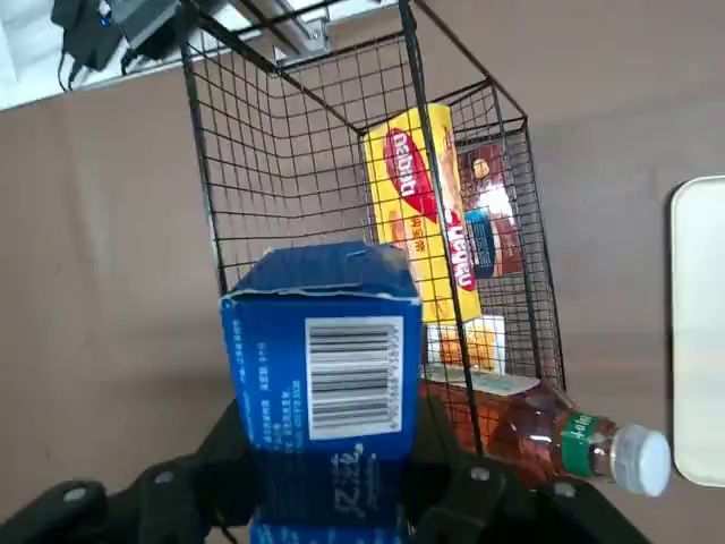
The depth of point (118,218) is 73.6 cm.
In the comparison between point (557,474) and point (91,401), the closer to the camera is point (557,474).
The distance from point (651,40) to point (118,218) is 81.2 cm.
